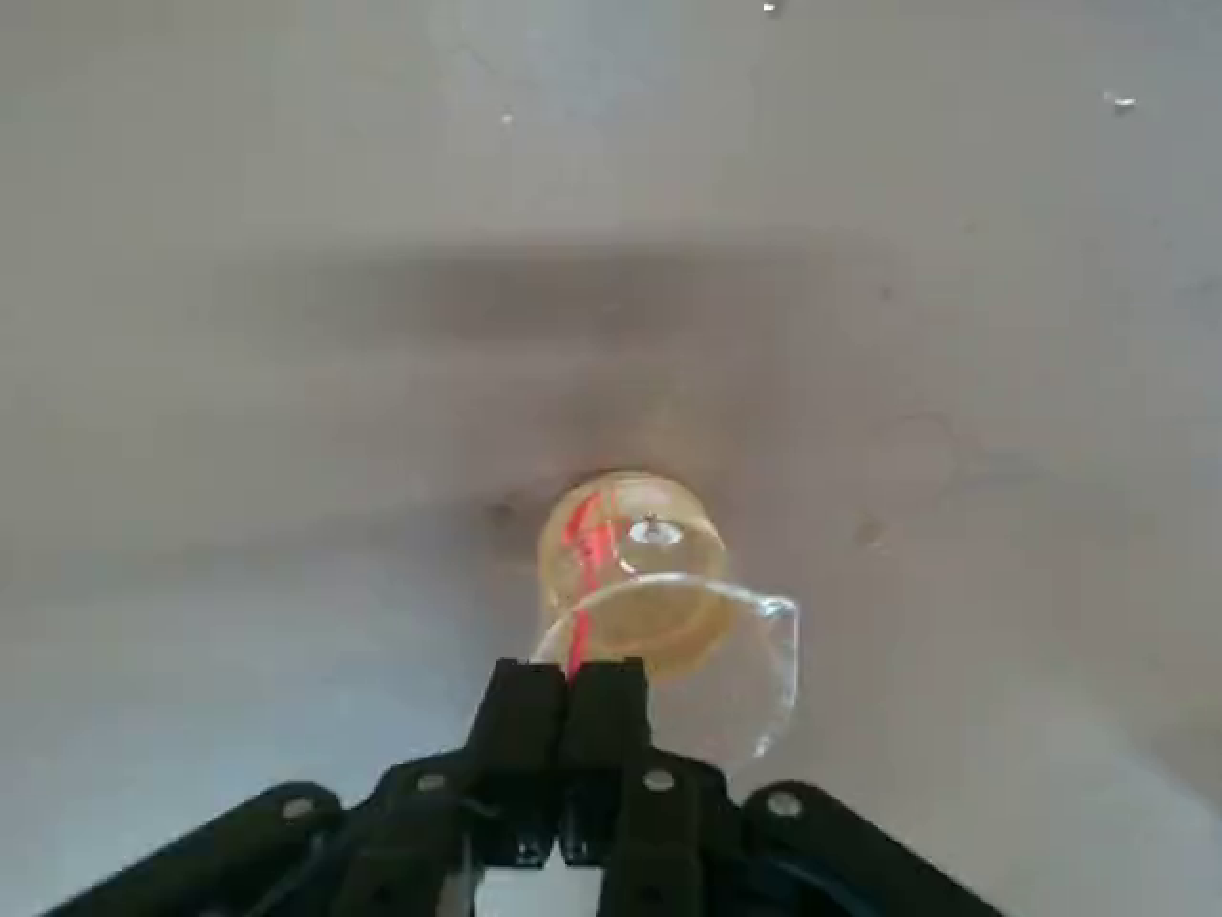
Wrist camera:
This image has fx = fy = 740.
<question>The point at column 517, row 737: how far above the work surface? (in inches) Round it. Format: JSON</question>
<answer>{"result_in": 7}</answer>
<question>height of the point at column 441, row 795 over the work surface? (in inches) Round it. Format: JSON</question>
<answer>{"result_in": 7}</answer>
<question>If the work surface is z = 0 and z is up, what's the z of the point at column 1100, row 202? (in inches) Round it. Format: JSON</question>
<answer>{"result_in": 0}</answer>
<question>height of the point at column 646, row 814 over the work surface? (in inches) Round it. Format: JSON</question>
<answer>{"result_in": 8}</answer>
